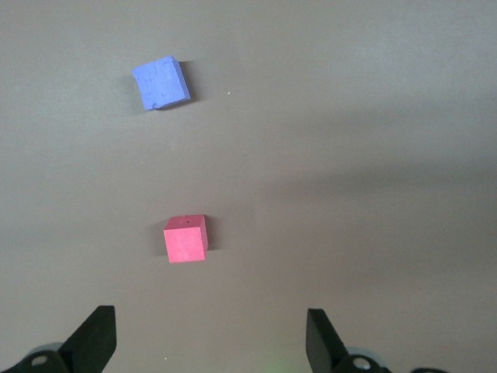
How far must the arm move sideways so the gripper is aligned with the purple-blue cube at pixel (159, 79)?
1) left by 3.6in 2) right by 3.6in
1)
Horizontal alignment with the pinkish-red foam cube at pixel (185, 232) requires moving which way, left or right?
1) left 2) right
1)
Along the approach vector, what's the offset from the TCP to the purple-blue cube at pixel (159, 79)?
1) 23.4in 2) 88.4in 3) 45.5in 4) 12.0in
4)
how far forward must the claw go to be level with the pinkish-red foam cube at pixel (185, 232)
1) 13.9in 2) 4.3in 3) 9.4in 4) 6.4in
1)
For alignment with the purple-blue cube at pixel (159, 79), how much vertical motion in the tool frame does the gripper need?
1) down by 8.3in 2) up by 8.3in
2)
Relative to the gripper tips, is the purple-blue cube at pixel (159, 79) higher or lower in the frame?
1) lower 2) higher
2)
